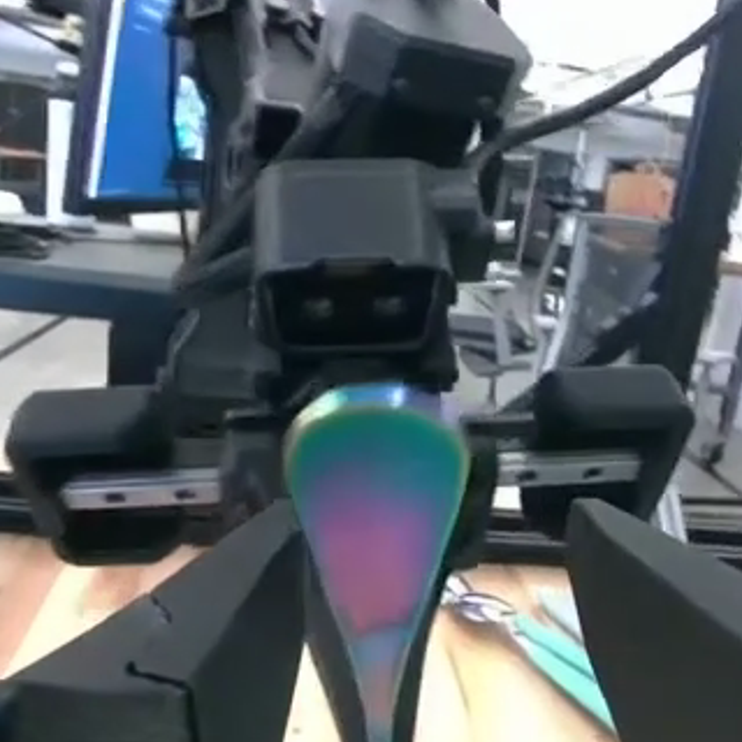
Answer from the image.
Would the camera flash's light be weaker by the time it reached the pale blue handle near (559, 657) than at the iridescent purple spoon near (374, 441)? yes
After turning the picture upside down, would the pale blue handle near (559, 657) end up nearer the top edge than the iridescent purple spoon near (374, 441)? yes
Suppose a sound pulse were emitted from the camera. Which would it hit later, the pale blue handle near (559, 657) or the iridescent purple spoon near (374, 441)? the pale blue handle
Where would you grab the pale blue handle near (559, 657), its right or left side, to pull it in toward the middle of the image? left
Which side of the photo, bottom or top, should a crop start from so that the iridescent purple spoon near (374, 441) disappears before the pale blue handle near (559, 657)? top
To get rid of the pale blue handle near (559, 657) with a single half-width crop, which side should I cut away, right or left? right
